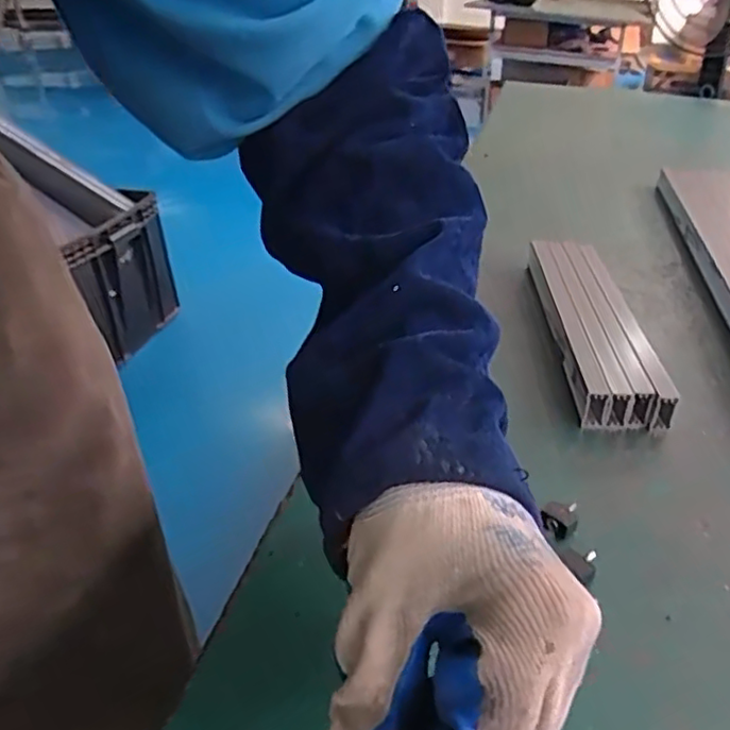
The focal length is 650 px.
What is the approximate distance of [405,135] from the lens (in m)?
0.29

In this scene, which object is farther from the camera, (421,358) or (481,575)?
(421,358)

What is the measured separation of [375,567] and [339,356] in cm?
8.1

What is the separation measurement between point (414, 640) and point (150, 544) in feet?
1.28

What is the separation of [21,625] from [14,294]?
0.733 ft

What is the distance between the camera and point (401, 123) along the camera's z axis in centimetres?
29.5

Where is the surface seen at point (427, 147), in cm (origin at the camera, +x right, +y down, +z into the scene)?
(3.0, -9.5, 29.3)

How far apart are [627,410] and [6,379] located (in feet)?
1.20

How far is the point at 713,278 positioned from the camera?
59.5 centimetres

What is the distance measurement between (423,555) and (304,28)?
21.3 cm

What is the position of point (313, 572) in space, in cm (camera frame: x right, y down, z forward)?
(-2.3, 10.4, 32.8)

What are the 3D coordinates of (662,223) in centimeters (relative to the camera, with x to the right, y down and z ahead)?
(36.0, -17.0, 74.7)

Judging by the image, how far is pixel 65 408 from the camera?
1.429 feet

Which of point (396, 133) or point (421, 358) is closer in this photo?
point (421, 358)

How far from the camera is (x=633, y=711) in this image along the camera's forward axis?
249mm

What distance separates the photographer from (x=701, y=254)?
64.4 centimetres

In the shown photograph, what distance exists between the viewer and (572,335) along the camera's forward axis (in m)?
0.47

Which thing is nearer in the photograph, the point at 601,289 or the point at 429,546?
the point at 429,546

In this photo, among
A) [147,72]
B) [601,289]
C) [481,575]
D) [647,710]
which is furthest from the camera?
[601,289]

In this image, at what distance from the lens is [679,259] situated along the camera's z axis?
0.67m

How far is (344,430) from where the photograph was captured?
0.22 m

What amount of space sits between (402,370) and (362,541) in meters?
0.06

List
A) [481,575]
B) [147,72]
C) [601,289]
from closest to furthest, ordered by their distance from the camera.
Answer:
[481,575], [147,72], [601,289]
